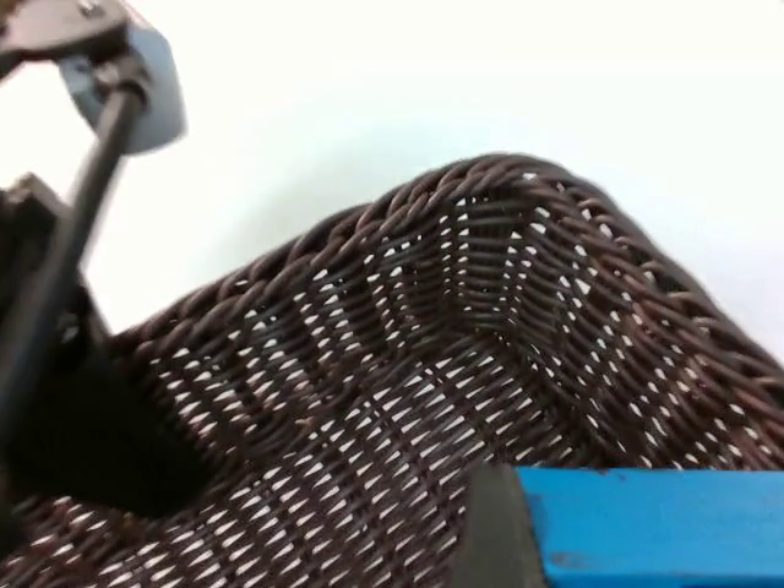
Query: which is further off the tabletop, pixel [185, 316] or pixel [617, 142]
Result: pixel [185, 316]
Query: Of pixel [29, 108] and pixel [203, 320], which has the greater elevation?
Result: pixel [203, 320]
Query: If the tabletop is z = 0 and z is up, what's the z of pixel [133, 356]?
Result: 0.180m
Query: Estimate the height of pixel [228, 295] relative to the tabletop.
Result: 0.178m
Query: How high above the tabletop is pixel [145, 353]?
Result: 0.180m
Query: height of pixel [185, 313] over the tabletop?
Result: 0.181m
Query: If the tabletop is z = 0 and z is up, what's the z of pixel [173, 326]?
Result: 0.180m
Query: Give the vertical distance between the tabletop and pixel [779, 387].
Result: 0.179m
